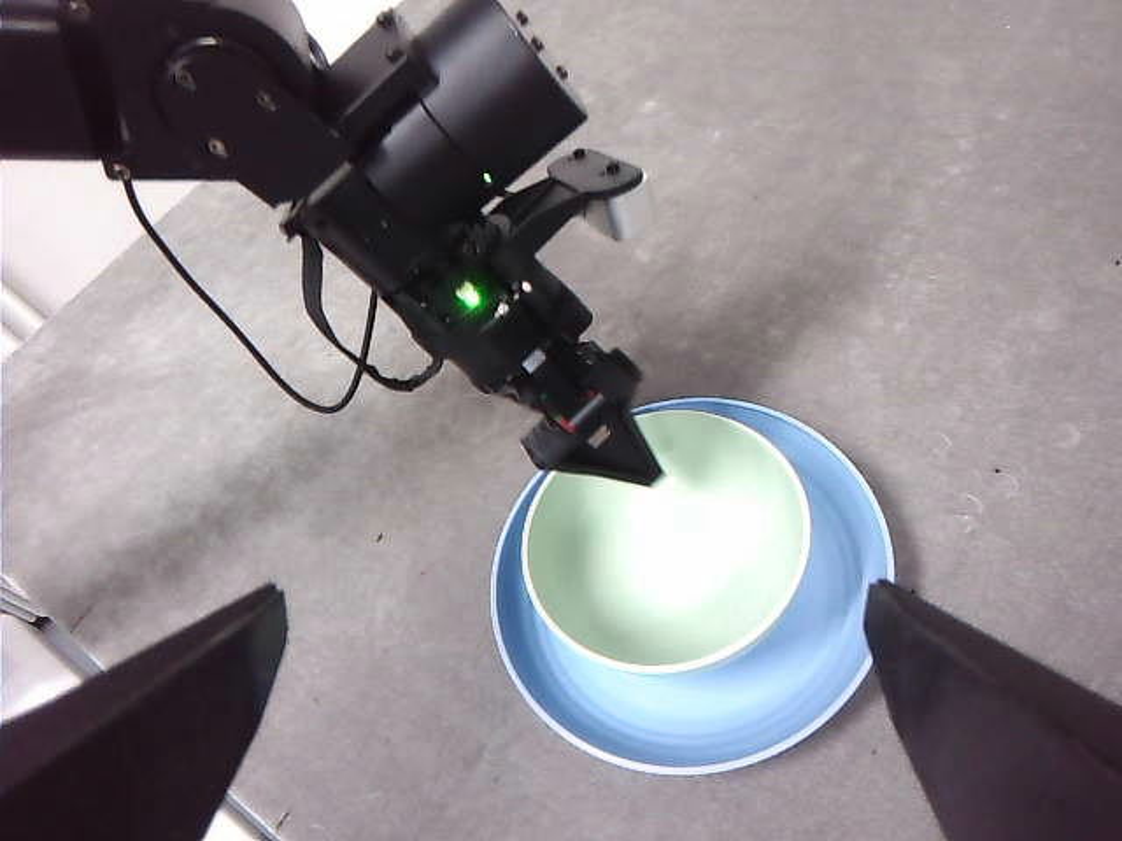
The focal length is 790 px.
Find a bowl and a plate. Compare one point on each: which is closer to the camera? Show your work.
Bowl: at (675, 545), depth ≈ 42.2 cm
Plate: at (702, 720), depth ≈ 36.7 cm
Comparison: 36.7 < 42.2
Closer: plate
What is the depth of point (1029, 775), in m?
0.08
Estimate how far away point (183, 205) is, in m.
0.80
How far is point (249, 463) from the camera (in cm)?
55.6
